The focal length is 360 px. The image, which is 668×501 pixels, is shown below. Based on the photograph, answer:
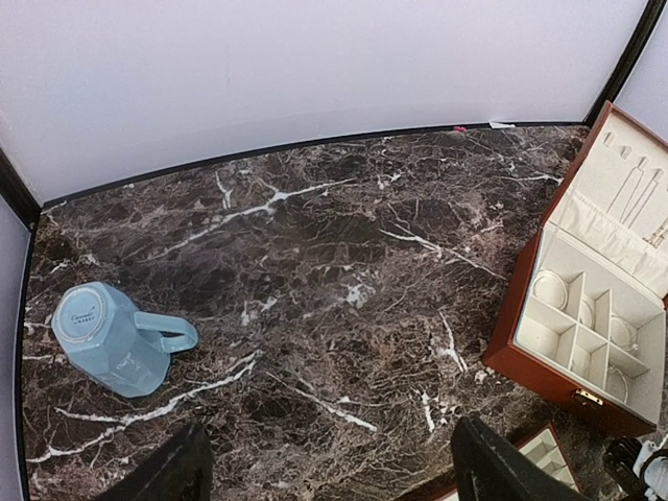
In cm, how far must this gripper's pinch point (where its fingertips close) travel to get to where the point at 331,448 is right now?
23.2

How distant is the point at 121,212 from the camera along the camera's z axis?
1.378 ft

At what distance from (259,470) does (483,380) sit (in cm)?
23.8

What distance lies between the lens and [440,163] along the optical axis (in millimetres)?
511

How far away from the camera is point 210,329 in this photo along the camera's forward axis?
0.34 meters

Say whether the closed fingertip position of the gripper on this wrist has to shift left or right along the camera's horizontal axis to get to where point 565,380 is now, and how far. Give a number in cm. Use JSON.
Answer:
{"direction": "right", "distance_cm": 23.1}

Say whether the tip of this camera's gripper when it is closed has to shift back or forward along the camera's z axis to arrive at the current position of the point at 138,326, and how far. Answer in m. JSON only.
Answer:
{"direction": "forward", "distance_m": 0.164}

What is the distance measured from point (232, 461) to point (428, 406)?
0.19m

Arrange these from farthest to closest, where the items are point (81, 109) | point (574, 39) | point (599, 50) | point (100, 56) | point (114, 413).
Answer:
point (599, 50)
point (574, 39)
point (81, 109)
point (100, 56)
point (114, 413)

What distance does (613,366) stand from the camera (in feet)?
1.09

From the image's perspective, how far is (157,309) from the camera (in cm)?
35.1

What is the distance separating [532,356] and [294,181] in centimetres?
35.2

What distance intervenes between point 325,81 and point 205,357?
379mm

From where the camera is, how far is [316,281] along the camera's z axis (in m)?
0.39

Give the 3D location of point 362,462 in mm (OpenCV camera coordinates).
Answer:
(34, 190, 283)

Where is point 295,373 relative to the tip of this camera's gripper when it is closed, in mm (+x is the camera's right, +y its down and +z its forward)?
(-30, 62, 236)

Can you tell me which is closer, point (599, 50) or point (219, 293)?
point (219, 293)

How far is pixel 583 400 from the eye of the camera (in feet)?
0.89

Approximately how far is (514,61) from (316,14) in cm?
36.5

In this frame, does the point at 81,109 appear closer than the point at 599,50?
Yes

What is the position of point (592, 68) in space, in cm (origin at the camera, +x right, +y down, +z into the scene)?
(57.8, -39.7, 55.3)

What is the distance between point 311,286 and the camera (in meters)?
0.38

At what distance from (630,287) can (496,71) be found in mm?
407

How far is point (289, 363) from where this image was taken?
0.33m

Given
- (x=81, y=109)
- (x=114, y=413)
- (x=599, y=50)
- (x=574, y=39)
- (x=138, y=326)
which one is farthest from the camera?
(x=599, y=50)

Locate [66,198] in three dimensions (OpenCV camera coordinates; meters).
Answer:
(-0.381, -0.078, 0.429)

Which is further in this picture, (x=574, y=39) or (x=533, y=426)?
(x=574, y=39)
